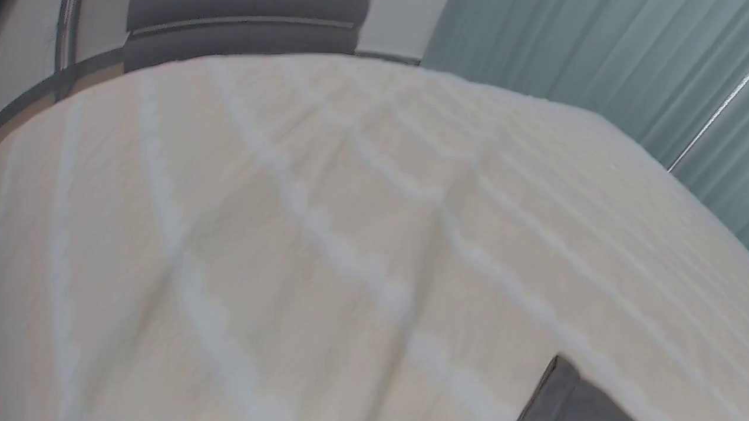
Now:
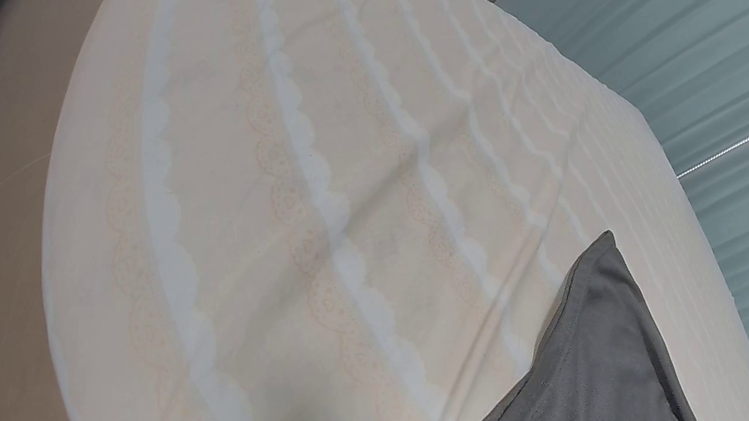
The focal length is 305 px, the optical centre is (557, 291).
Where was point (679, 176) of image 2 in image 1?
[671, 168]
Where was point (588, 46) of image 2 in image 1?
[526, 68]
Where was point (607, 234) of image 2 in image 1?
[553, 373]
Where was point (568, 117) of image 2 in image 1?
[462, 156]
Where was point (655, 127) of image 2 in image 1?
[627, 124]
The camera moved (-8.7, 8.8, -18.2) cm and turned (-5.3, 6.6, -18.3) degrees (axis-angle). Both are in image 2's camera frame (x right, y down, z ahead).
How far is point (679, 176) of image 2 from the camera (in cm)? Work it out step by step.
Same point in image 1: (671, 168)
Lens distortion: too large to triangulate
Estimated depth ≈ 142.7 cm
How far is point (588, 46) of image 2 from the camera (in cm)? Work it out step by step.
Same point in image 1: (526, 68)
Lens distortion: too large to triangulate
Estimated depth ≈ 139.5 cm
